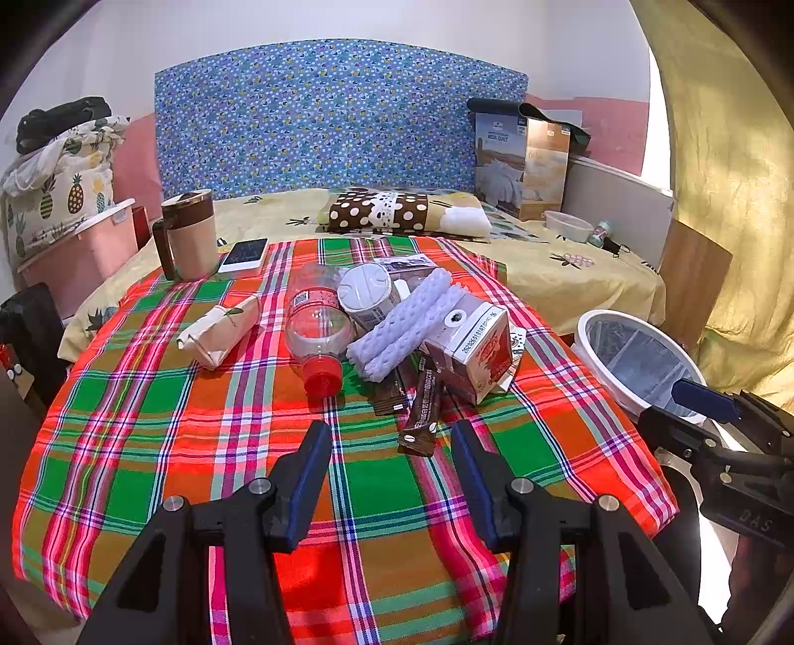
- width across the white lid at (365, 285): 5 centimeters
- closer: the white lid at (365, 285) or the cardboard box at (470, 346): the cardboard box
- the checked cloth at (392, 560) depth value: 14 centimeters
